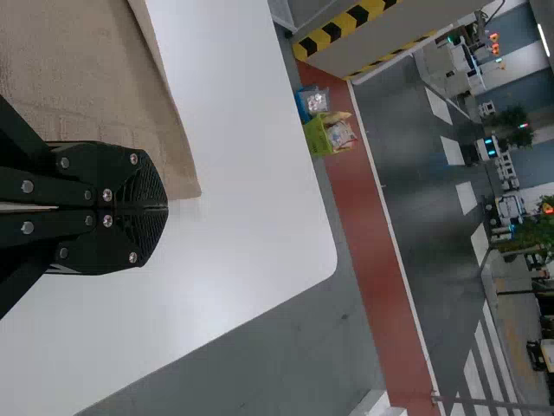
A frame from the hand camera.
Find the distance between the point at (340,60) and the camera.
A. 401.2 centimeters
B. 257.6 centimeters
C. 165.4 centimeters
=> B
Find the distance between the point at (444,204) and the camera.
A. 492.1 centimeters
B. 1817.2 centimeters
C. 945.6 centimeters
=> A
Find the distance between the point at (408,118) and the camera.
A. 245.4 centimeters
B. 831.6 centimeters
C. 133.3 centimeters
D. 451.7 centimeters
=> D
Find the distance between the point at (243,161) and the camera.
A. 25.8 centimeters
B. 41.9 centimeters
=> B
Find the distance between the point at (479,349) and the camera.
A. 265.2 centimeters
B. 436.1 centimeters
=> B
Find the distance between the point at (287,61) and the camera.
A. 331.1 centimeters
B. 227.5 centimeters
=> B
